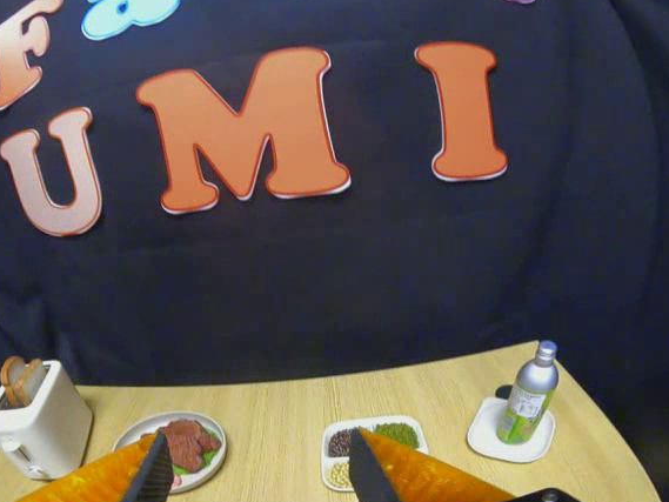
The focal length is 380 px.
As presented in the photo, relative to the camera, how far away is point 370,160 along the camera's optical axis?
0.650 m

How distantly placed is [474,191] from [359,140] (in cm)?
23.1

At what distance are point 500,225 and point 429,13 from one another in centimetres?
46.4

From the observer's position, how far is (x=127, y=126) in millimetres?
621

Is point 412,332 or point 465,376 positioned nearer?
point 465,376

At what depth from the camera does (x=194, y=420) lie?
1.836ft

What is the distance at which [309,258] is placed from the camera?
71.5 cm

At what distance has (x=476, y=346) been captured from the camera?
0.788 m

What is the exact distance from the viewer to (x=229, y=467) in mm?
480

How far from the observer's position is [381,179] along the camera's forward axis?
2.170 feet

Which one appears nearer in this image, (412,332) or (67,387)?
(67,387)

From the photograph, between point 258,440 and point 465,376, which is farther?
point 465,376

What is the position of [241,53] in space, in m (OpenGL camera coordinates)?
(-0.141, 0.400, -0.578)

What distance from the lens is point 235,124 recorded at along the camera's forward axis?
2.051ft

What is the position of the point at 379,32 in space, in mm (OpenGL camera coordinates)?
(99, 434, -567)

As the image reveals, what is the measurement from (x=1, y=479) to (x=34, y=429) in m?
0.216

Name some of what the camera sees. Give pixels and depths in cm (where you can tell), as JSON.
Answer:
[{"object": "divided tray", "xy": [403, 437]}, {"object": "white toaster", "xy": [38, 421], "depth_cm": 38.6}, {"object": "bottle", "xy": [529, 394], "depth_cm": 41.4}, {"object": "small white dish", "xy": [492, 434], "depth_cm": 48.9}]

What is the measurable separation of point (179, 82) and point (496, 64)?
575 mm
